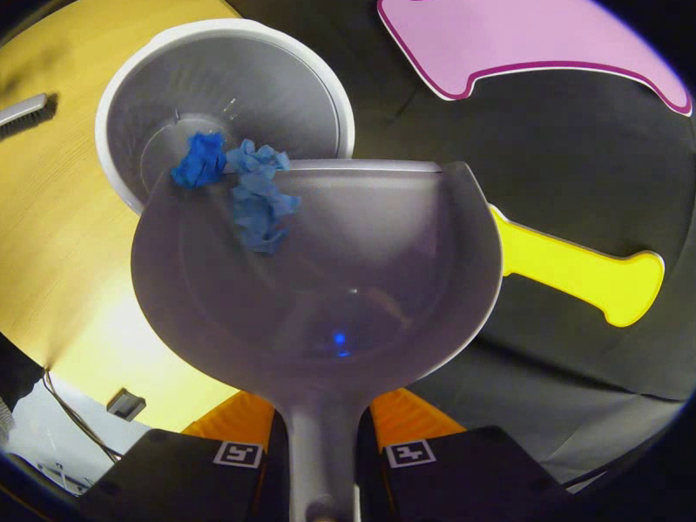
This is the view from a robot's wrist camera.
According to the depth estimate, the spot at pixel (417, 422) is 9 cm from the camera.
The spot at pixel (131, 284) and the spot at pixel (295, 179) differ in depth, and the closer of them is the spot at pixel (295, 179).
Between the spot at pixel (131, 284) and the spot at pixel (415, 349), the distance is 43 cm.
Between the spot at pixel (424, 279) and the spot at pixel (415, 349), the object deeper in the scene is the spot at pixel (424, 279).
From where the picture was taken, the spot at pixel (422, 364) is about 13 cm away.
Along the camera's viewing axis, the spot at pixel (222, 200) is 18 cm out.
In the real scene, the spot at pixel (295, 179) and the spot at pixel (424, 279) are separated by 11 cm, point to point.
